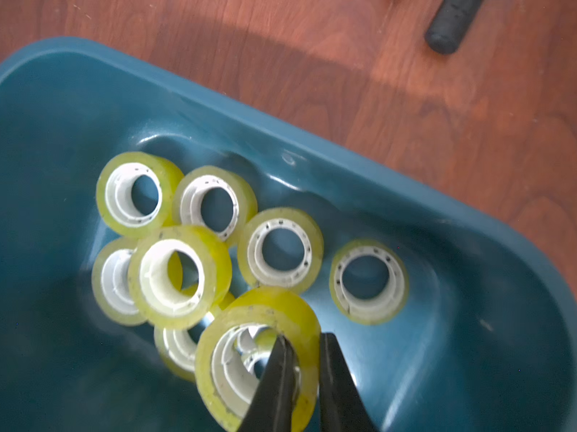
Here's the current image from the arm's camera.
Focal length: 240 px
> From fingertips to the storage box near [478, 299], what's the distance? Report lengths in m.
0.085 m
